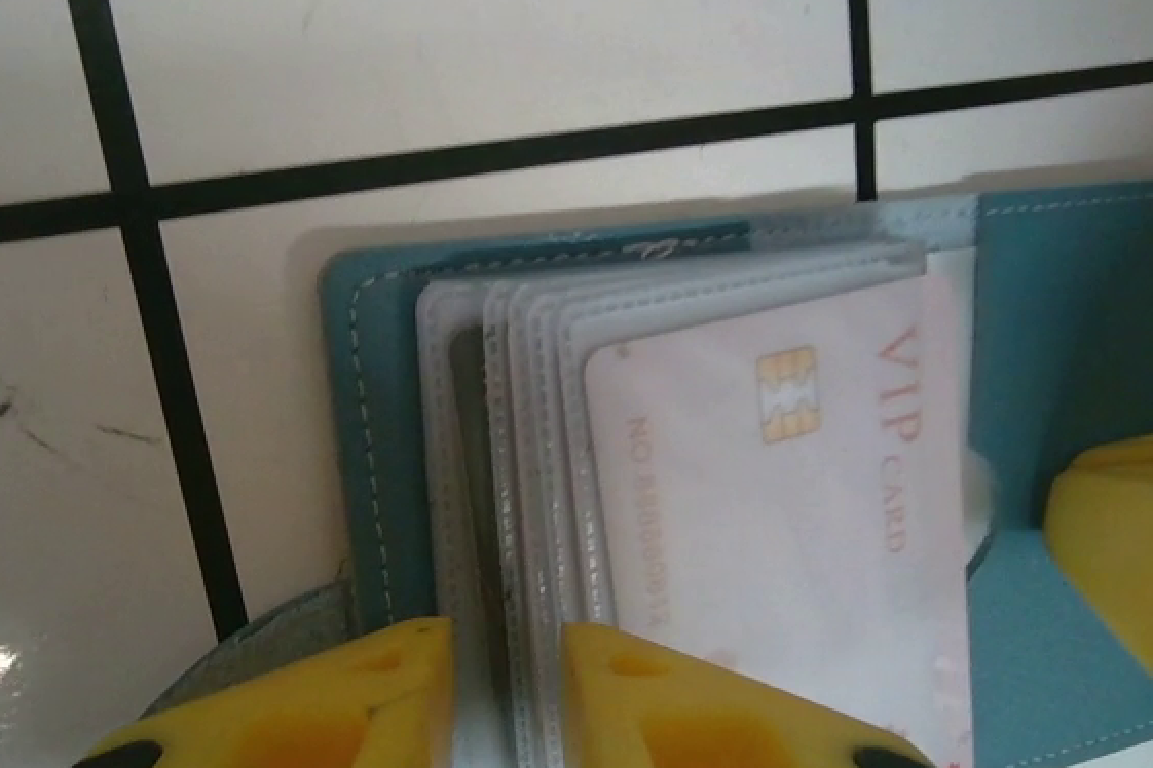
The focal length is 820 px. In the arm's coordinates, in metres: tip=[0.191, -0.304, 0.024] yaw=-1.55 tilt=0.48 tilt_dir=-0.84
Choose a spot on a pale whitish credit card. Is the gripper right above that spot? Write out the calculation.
Pale whitish credit card: at (784, 528)
Spot straight below the gripper: (493, 641)
Offset right in the picture ≈ 0.037 m
Offset up in the picture ≈ 0.011 m
Picture right, in the arm's axes = (cos(yaw), sin(yaw)) = (cos(-1.55), sin(-1.55)) = (0.021, -1.000)
Picture up, in the arm's axes = (-sin(yaw), cos(yaw)) = (1.000, 0.021)
Move = offset right × picture right + offset up × picture up = 0.037 × (0.021, -1.000) + 0.011 × (1.000, 0.021) = (0.012, -0.037) m
Target = tip + move = (0.191, -0.304) + (0.012, -0.037) = (0.203, -0.341) m
Distance to move = √(0.012² + (-0.037)²) = 0.039 m
Lined up (within 0.02 m)? 0.039 ≥ 0.02, so no
